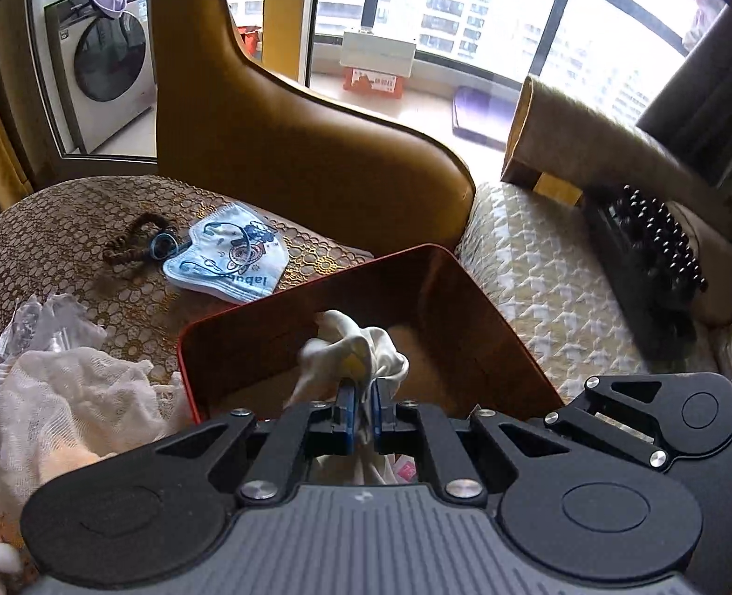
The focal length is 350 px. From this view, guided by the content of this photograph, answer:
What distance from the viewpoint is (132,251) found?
0.244m

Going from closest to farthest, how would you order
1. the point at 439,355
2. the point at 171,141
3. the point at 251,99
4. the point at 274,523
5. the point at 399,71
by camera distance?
the point at 274,523 → the point at 439,355 → the point at 251,99 → the point at 171,141 → the point at 399,71

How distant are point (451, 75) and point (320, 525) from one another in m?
2.267

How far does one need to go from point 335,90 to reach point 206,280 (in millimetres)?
1891

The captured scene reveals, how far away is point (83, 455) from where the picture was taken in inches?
5.20

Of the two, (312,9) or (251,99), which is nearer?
(251,99)

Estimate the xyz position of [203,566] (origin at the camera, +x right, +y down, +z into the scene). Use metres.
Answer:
(-0.023, 0.039, 0.035)

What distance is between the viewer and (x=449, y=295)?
23.2 centimetres

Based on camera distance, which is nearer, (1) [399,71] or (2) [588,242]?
(2) [588,242]

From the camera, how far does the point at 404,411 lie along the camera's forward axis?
0.103m

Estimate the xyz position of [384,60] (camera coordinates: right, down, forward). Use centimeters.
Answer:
(10.5, -129.3, 158.1)

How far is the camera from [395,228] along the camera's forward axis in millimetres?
564

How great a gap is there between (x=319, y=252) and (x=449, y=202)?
1.059 ft

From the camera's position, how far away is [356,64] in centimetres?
162.0

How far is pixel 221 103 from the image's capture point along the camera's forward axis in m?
0.477

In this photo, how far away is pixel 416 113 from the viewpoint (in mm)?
1670

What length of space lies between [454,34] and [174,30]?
1873 mm

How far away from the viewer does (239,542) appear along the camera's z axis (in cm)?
4.1

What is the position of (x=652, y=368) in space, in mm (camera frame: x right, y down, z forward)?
(362, 88, 322)

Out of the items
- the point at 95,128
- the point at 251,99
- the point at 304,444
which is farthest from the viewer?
the point at 95,128

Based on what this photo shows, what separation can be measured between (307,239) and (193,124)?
41.9 cm

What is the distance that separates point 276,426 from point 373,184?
49.1 cm

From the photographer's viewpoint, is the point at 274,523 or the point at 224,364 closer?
the point at 274,523
